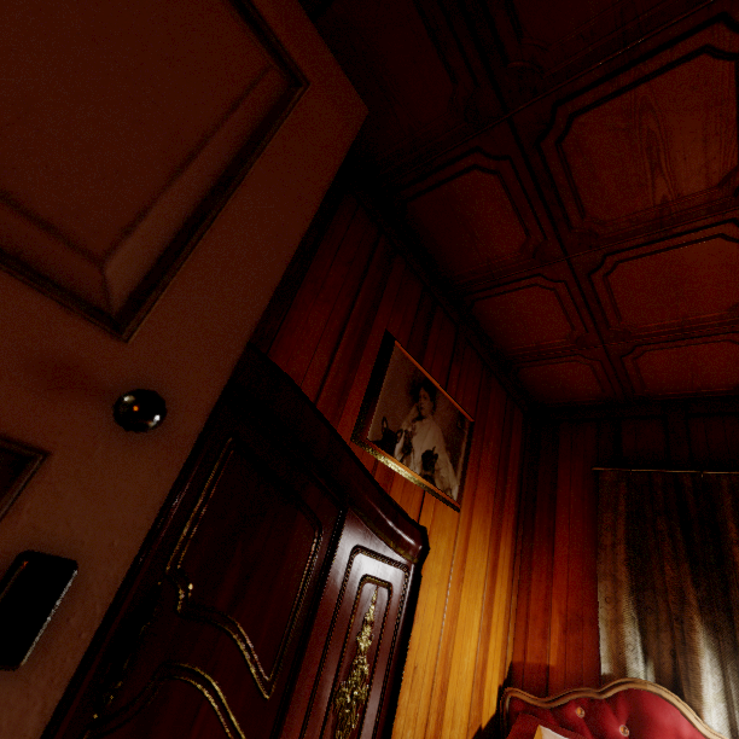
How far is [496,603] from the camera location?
8.55 ft

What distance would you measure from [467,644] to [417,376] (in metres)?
1.63

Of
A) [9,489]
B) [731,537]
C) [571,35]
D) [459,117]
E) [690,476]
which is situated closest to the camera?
[9,489]

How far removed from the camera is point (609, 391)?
3.03m

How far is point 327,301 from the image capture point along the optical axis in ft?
5.81

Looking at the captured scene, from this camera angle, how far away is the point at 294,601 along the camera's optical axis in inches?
32.7

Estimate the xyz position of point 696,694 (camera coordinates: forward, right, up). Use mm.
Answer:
(1980, 1709, -1701)

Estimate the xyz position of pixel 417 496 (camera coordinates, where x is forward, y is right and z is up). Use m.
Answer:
(2.08, 0.26, -0.69)

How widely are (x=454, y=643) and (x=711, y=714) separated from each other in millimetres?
1280

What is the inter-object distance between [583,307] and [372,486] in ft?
6.53

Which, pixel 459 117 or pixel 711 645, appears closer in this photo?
pixel 459 117

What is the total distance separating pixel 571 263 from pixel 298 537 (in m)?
2.05

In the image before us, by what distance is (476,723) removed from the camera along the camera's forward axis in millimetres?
2231

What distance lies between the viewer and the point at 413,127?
1.77 metres

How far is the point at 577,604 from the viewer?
2.61m

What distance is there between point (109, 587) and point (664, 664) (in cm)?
298

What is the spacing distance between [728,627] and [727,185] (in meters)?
2.31

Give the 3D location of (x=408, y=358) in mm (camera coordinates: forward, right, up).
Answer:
(2162, 221, 66)

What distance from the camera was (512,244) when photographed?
214 centimetres

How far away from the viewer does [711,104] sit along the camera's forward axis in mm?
1408

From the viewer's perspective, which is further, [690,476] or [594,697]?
[690,476]

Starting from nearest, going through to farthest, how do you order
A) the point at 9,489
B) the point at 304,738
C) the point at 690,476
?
the point at 9,489 < the point at 304,738 < the point at 690,476

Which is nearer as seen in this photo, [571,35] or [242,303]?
[242,303]
